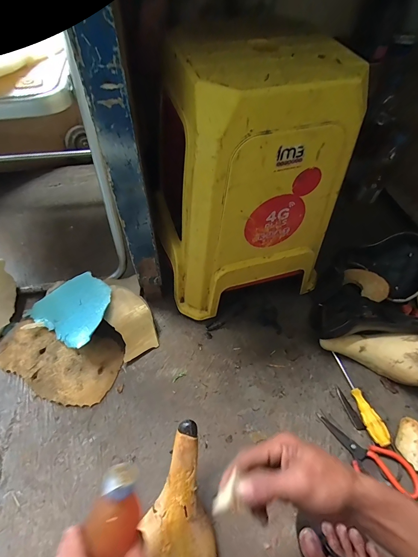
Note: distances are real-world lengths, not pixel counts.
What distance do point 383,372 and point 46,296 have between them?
0.779 m

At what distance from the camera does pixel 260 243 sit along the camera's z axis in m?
0.571

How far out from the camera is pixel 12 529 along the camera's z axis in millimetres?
484

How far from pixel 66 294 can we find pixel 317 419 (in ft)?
1.988

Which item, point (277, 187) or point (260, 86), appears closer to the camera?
point (260, 86)

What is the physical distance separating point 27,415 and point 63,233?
47.9cm

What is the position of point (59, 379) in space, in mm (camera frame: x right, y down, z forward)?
(-309, 209, 612)

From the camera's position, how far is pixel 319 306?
0.735 metres

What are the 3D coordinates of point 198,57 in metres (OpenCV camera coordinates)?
(-0.014, -0.303, 0.405)

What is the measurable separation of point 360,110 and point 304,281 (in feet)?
1.244

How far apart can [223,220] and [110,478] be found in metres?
0.390

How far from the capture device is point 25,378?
0.611 meters

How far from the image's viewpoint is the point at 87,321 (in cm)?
62.6

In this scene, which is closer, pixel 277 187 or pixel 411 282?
pixel 277 187

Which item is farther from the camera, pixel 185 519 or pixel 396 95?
pixel 396 95

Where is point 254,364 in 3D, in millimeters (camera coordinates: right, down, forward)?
(100, 191, 658)

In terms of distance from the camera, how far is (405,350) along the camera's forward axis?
2.042 ft

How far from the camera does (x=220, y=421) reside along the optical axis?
592mm

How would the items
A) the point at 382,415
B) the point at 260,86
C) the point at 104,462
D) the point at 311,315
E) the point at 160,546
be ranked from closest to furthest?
the point at 260,86 < the point at 160,546 < the point at 104,462 < the point at 382,415 < the point at 311,315

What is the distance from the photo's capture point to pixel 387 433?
56.8cm

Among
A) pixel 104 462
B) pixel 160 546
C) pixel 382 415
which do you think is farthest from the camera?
pixel 382 415

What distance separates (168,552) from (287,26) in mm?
830

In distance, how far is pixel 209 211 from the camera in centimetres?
48.8
